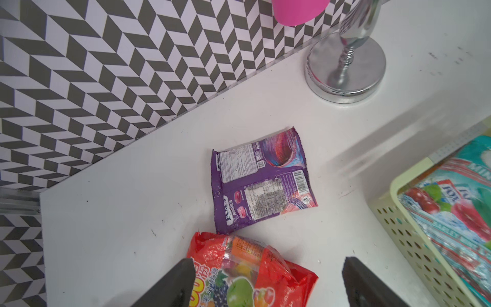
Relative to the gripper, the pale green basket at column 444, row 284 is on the right.
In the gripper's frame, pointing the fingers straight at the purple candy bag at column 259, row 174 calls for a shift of 2 mm to the right and 55 mm down.
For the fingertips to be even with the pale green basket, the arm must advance 48 mm.
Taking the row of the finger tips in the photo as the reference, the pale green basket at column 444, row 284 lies below it.
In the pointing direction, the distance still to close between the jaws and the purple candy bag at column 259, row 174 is 183 mm.
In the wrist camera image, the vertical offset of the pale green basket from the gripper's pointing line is 106 mm down.
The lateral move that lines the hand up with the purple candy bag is 2 mm to the right.
